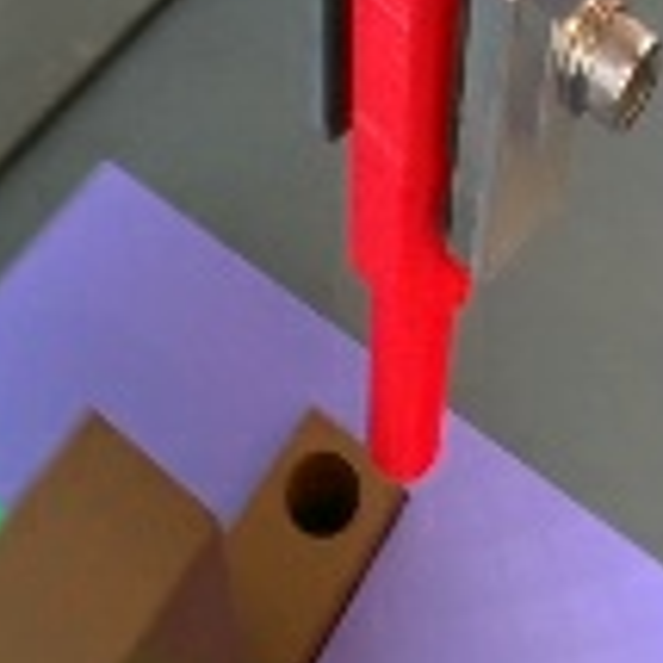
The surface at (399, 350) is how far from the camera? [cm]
16.5 cm
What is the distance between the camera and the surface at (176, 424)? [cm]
26.4 cm
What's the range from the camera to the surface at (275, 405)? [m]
0.266 m
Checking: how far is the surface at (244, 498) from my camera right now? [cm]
25.3 cm
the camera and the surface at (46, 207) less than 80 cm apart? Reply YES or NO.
YES
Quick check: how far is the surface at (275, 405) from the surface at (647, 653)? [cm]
10.7 cm
